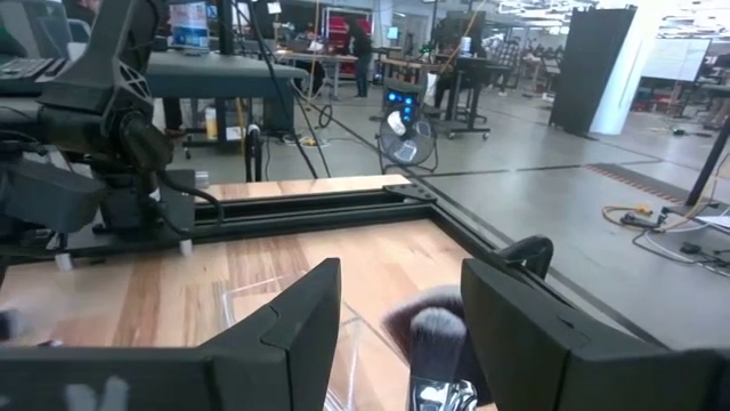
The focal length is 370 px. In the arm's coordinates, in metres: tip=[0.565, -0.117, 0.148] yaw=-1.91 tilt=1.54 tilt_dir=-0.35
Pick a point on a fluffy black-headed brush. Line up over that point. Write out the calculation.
Fluffy black-headed brush: pixel (428, 331)
Where the gripper would land: below the picture
Error right in the picture ≈ 0.018 m
Error up in the picture ≈ 0.020 m
Picture right, in the arm's axes = (cos(yaw), sin(yaw)) = (cos(-1.91), sin(-1.91)) = (-0.333, -0.943)
Picture up, in the arm's axes = (-sin(yaw), cos(yaw)) = (0.943, -0.333)
Move = error right × picture right + error up × picture up = 0.018 × (-0.333, -0.943) + 0.020 × (0.943, -0.333) = (0.013, -0.024) m
Goal = tip + move = (0.565, -0.117) + (0.013, -0.024) = (0.578, -0.141) m
Distance to move = √(0.013² + (-0.024)²) = 0.027 m
Lined up before the move (within 0.02 m)? 0.027 ≥ 0.02, so no
